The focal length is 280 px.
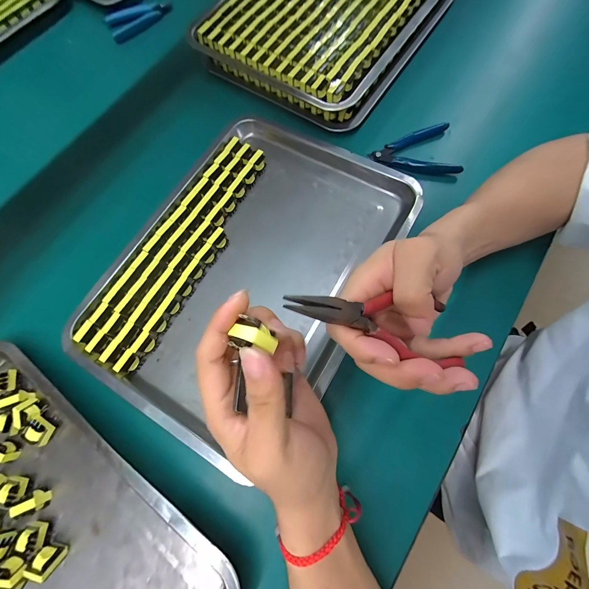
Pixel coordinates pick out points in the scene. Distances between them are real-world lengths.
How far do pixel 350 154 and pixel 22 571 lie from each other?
54.9 cm

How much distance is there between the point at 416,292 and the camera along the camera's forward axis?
0.172m

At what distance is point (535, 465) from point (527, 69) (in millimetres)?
892

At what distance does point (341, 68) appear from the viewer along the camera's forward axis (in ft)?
1.248

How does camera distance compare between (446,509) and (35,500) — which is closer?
(35,500)

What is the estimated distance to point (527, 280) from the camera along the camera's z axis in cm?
32.3

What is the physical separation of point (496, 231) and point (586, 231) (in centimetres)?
10.1

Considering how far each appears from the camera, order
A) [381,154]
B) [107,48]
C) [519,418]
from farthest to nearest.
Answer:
[107,48], [381,154], [519,418]

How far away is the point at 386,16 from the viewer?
40.4 centimetres

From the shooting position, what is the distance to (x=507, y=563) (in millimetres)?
230

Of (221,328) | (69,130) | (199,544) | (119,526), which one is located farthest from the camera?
(69,130)

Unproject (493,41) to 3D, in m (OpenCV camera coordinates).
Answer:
(0.444, -0.567, 0.626)

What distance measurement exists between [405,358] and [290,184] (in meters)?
0.303

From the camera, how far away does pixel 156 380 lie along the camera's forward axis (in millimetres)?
309

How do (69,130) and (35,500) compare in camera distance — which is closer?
(35,500)

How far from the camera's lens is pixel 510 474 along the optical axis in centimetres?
29.2

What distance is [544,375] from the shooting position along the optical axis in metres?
0.316

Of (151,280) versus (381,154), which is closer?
(151,280)

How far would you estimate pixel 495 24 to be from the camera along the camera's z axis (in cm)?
60.0

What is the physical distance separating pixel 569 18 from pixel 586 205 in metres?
0.649

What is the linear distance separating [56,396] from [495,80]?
1084mm

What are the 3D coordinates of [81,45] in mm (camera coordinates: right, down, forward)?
(-388, -452, 508)

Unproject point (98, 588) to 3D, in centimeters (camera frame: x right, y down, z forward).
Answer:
(-18.2, 27.3, 25.9)
